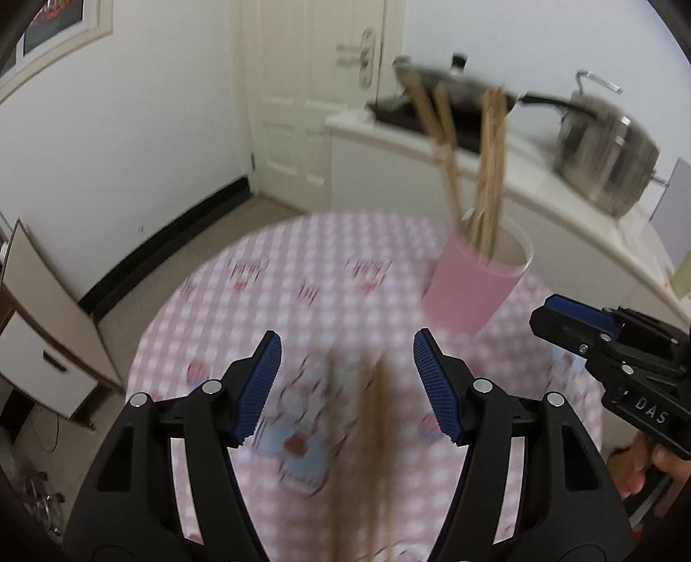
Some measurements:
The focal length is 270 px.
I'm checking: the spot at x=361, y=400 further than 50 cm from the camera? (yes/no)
No.
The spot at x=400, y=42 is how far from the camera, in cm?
Maybe 66.4 cm.
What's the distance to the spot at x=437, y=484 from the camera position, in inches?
It's 6.4 in away.
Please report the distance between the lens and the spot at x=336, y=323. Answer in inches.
10.7 in, roughly.
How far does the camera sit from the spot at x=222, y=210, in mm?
It's 1533 mm away.
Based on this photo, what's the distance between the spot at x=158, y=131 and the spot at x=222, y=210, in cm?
Roughly 67.2 cm in a straight line.
